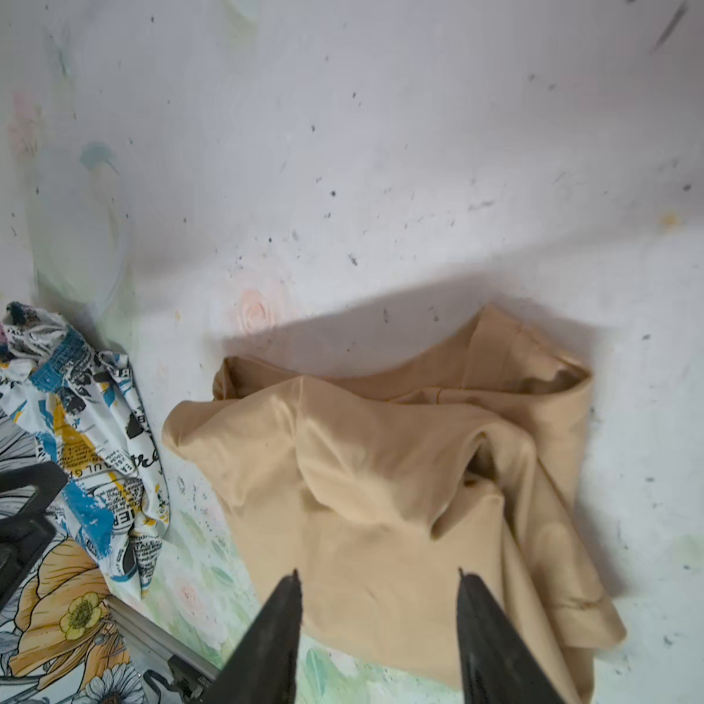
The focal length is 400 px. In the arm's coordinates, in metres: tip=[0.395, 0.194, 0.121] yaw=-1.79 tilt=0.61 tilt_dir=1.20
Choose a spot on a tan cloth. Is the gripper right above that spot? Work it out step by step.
Tan cloth: at (372, 494)
Spot straight below the gripper: (481, 454)
Error right in the image ≈ -0.034 m
Error up in the image ≈ -0.018 m
Image right, in the arm's axes = (cos(yaw), sin(yaw)) = (cos(-1.79), sin(-1.79)) = (-0.217, -0.976)
Image up, in the arm's axes = (-sin(yaw), cos(yaw)) = (0.976, -0.217)
Move = error right * image right + error up * image up = -0.034 * (-0.217, -0.976) + (-0.018) * (0.976, -0.217) = (-0.010, 0.037) m
Target = tip + move = (0.395, 0.194) + (-0.010, 0.037) = (0.385, 0.231) m
Distance to move = sqrt((-0.010)^2 + 0.037^2) = 0.038 m
Lined up (within 0.02 m)? 0.038 >= 0.02, so no
